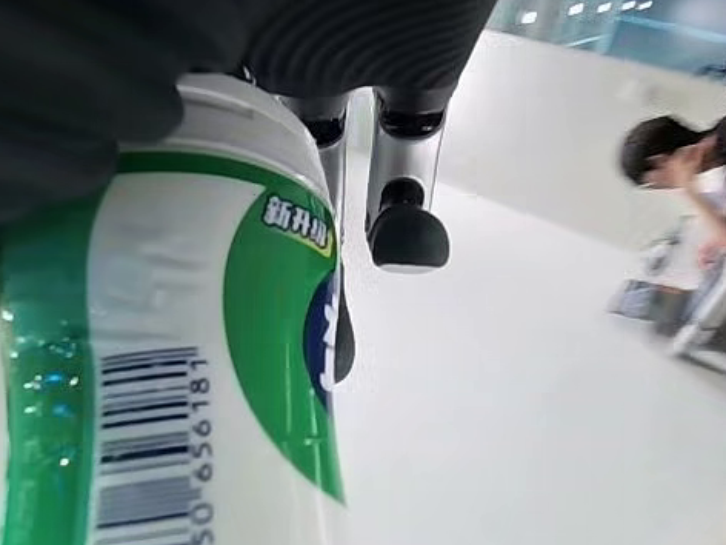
pixel [46, 208] distance from lens: 5.8 cm
pixel [456, 13] distance from lens: 7.3 cm
pixel [186, 151] distance from lens: 6.4 cm
pixel [342, 74] distance from lens: 8.3 cm
